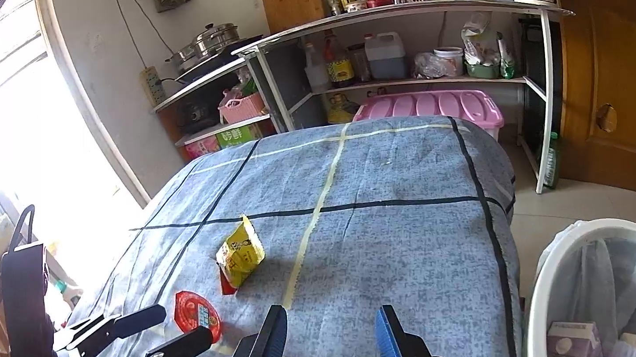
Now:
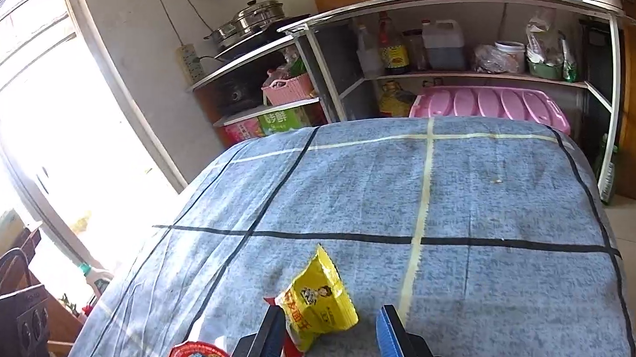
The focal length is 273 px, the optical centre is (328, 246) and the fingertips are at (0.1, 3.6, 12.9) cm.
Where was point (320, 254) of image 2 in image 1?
[245, 220]
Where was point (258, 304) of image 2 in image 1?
[208, 265]
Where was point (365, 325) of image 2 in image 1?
[276, 265]
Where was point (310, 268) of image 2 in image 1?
[238, 230]
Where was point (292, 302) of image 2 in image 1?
[226, 251]
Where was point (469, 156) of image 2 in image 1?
[370, 148]
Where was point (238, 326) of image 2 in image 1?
[194, 283]
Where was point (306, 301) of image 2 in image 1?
[234, 249]
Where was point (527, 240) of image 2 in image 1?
[401, 199]
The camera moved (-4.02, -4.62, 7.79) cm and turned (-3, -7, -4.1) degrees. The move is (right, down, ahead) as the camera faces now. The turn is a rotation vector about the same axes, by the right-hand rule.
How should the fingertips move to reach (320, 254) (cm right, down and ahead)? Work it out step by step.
Same point in image 1: (245, 220)
Lens distortion: small
Corrected for the turn = (245, 220) rotated by (3, 7, 4.1) degrees = (282, 202)
Disparity in y = 202 - 254 = -52 px
Pixels from centre = 202 - 246 = -44 px
Depth = (focal length · move down - pixels from centre · move ahead) / disparity = (273 · (-4.62) - (-44) · 7.79) / (-52) = (-1261.26 - (-342.76)) / (-52) = -918.5 / (-52) = 17.7 cm
Right of the camera = (x - centre x) · depth / focal length = (320 - 328) · 17.7 / 273 = -0.5 cm
Down from the camera = (y - centre y) · depth / focal length = (254 - 246) · 17.7 / 273 = 0.5 cm
From the fingertips = (right, down, depth) - fingertips = (-0.5, 0.5, 17.7) - (0.1, 3.6, 12.9) = (-0.6, -3.1, 4.8) cm
Between the fingers? no
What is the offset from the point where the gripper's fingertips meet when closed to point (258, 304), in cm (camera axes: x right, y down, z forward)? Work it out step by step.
Same point in image 1: (208, 265)
Lens distortion: small
Corrected for the turn = (208, 265) rotated by (3, 7, 4.1) degrees = (246, 243)
Disparity in y = 243 - 304 = -61 px
Pixels from centre = 243 - 246 = -3 px
Depth = (focal length · move down - pixels from centre · move ahead) / disparity = (273 · (-4.62) - (-3) · 7.79) / (-61) = (-1261.26 - (-23.37)) / (-61) = -1237.89 / (-61) = 20.3 cm
Right of the camera ≈ -5.4 cm
Down from the camera ≈ 4.5 cm
From the fingertips = (right, down, depth) - fingertips = (-5.4, 4.5, 20.3) - (0.1, 3.6, 12.9) = (-5.5, 0.9, 7.4) cm
Between the fingers? no
